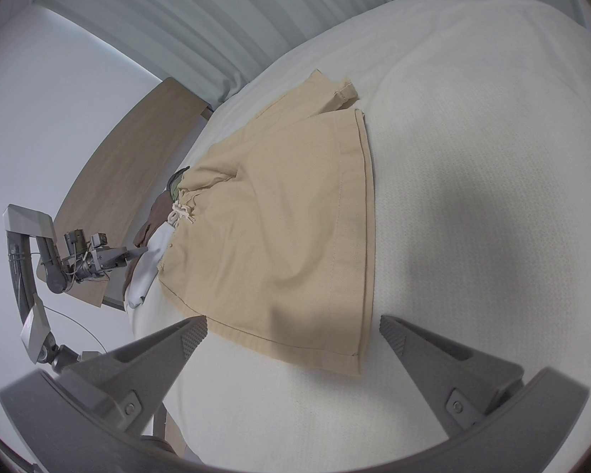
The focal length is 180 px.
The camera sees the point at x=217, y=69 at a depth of 0.883 meters.
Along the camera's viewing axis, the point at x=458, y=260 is 0.080 meters out.
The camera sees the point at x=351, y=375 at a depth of 0.093 meters.
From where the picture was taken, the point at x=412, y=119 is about 0.125 meters away.
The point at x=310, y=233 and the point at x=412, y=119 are 0.133 meters apart.
